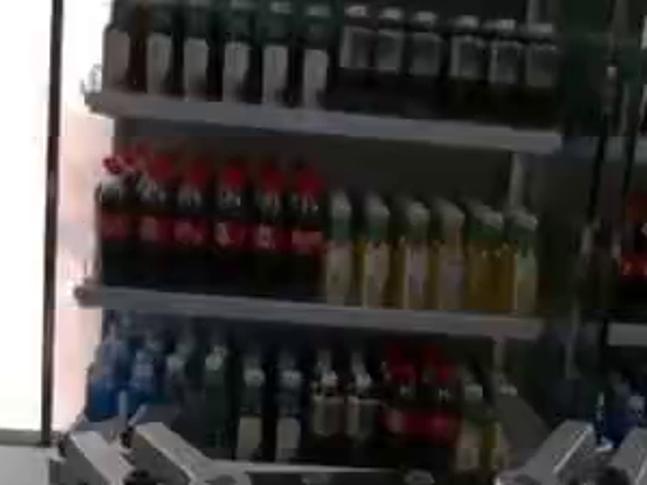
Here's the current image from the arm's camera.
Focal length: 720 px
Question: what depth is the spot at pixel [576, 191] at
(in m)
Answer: 1.30

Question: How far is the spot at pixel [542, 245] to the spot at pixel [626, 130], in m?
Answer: 0.28

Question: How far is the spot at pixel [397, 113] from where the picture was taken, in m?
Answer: 1.36

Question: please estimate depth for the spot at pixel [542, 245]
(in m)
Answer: 1.41

